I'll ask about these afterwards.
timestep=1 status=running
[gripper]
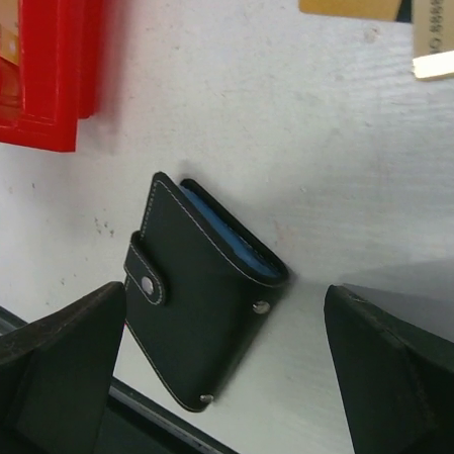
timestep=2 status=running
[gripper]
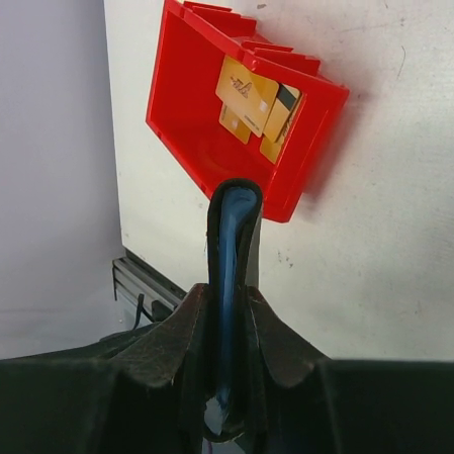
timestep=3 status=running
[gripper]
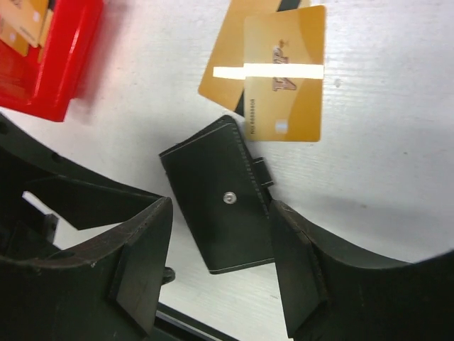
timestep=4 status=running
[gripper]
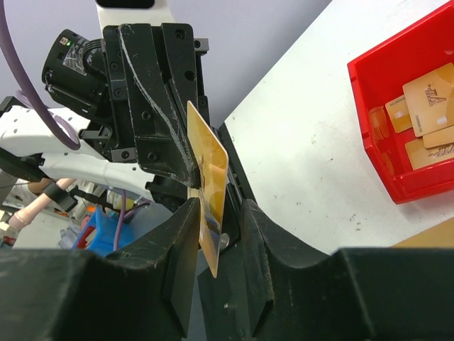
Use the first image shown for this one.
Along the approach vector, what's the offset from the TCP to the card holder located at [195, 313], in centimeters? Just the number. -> 0.9
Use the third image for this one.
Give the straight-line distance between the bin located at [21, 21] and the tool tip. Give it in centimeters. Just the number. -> 29.2
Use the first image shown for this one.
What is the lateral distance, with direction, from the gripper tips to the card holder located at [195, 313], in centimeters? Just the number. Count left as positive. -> 1.4
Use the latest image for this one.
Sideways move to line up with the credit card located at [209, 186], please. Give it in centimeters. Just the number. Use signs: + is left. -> 0.5
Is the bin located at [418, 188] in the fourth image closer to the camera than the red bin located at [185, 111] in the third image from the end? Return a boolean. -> True
